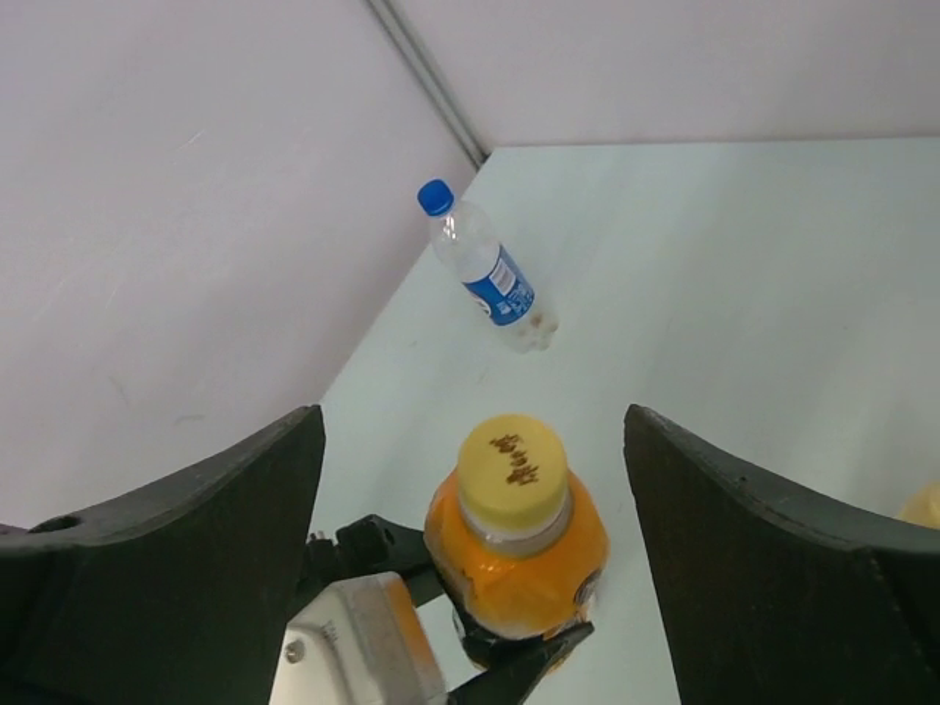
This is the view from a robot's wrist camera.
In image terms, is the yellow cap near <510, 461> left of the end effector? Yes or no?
No

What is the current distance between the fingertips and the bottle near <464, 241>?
~41.6 centimeters

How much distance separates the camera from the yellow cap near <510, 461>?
~15.3 centimeters

